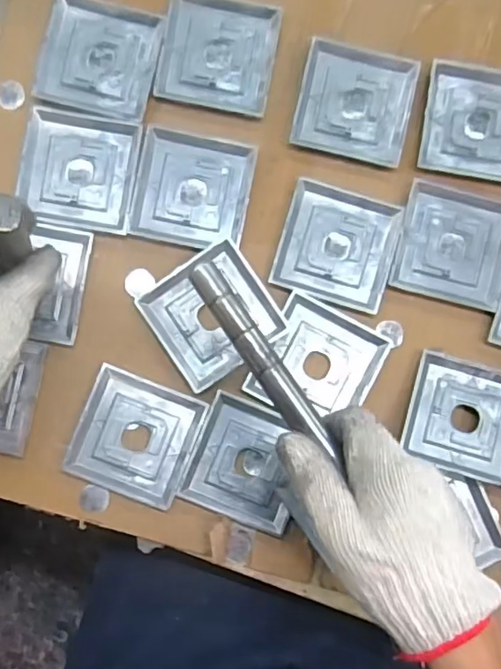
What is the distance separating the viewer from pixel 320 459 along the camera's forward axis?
0.322 m

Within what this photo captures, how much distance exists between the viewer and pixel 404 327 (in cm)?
46.9

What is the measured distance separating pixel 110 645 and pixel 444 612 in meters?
0.290

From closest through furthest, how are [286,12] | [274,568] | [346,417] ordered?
[346,417] → [274,568] → [286,12]

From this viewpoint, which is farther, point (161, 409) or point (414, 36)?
point (414, 36)

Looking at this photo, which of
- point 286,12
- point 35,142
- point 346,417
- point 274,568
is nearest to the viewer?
point 346,417

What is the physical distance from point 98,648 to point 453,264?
432 mm

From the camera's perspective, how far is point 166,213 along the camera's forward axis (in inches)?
18.41

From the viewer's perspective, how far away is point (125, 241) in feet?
1.507

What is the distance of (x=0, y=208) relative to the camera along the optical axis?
333 mm

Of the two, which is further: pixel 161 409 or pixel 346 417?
pixel 161 409

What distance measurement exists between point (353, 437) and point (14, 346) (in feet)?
0.707

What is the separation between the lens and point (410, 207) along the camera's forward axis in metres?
0.491

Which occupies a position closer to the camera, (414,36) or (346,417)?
(346,417)

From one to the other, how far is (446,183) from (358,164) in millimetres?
74

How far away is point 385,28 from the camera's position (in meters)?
0.525

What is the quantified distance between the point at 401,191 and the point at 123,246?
227 mm

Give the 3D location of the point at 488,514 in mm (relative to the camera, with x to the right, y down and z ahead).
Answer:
(185, 143, 440)

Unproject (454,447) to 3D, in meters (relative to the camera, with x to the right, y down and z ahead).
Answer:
(0.156, 0.090, 0.440)

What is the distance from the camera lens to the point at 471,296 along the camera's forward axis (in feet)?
1.582

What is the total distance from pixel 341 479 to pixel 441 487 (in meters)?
0.053

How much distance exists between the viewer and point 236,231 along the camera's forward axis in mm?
470

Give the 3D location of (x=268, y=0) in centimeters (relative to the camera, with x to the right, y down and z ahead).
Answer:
(1.0, -26.3, 51.8)
